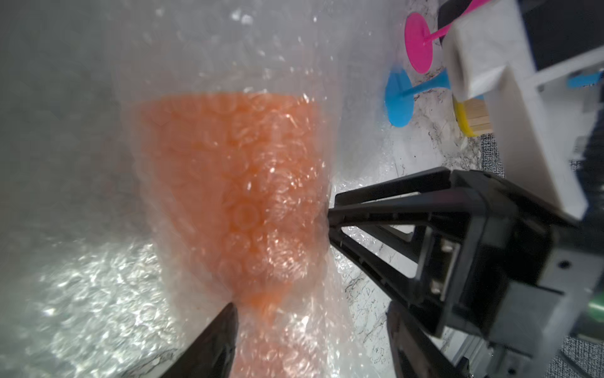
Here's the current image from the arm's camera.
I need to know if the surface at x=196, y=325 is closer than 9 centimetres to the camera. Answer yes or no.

No.

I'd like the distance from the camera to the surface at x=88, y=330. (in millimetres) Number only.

118

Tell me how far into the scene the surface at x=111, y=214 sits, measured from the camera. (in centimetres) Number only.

12

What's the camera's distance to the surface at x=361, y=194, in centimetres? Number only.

15

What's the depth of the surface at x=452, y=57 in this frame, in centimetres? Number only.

10

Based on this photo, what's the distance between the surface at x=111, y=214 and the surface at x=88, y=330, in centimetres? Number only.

6

